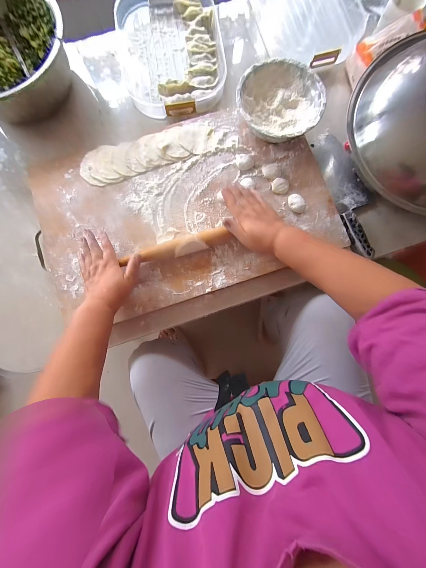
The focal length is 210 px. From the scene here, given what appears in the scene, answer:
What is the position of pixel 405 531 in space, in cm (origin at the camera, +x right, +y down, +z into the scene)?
(11.4, 14.6, 12.3)

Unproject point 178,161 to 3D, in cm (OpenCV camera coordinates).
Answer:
(-6.9, -24.8, 42.1)

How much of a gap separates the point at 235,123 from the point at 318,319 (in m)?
0.438

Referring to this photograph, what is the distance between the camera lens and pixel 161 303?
1.280 ft

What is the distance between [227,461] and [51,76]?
66.8 centimetres

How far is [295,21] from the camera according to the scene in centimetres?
49.1

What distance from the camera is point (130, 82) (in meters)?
0.458

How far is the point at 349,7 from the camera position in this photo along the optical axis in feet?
1.564

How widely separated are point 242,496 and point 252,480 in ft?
0.063

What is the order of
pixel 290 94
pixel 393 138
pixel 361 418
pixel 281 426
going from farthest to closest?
pixel 290 94
pixel 393 138
pixel 281 426
pixel 361 418

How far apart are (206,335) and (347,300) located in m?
0.638

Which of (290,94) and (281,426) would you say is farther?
(290,94)

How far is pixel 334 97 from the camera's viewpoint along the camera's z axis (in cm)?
46.7

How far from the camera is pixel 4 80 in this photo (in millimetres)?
427

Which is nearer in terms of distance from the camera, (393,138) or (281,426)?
(281,426)

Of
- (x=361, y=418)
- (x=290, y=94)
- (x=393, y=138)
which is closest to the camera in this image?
(x=361, y=418)

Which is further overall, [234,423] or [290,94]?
[290,94]

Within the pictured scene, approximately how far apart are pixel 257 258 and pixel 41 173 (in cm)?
46.4

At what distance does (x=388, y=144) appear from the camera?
1.127ft

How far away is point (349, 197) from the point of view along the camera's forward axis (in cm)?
43.0

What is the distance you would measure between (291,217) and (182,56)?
45.2 centimetres

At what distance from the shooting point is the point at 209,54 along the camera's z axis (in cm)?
45.4

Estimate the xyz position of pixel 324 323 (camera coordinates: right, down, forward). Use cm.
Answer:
(21.4, 7.6, 39.9)
